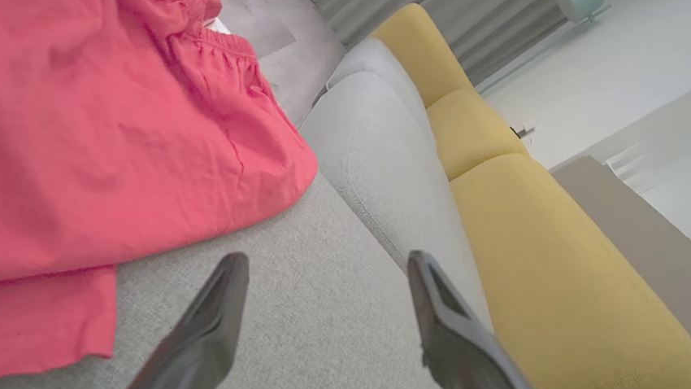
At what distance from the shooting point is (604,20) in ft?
9.728

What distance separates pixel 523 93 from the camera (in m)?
2.889

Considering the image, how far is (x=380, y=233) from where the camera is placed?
658 mm

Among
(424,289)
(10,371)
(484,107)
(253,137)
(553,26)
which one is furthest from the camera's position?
(553,26)

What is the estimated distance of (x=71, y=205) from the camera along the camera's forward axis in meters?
0.140

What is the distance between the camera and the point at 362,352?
0.289 metres

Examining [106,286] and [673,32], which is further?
[673,32]

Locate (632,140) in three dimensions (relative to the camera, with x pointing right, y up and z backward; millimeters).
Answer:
(1272, 238, -1812)

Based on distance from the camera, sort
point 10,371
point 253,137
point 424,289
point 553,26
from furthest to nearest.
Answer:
1. point 553,26
2. point 253,137
3. point 10,371
4. point 424,289

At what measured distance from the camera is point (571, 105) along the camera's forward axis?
230.5 cm

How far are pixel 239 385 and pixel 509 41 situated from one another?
3.928 metres

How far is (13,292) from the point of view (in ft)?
0.422

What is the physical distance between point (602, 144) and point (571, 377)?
1.438 metres

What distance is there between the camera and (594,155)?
1.884 meters

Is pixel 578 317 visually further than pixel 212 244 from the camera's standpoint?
Yes

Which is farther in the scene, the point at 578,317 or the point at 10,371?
the point at 578,317

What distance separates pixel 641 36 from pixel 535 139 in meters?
0.924

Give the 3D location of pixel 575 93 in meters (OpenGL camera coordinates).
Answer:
(1.316, 0.577, -2.376)

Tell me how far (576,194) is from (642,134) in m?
0.434

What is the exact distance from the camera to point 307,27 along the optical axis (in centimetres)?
279.3

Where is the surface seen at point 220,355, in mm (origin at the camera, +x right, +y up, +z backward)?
(-25, -33, -76)

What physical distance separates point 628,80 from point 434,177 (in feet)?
5.217

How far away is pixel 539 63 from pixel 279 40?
210.5 centimetres
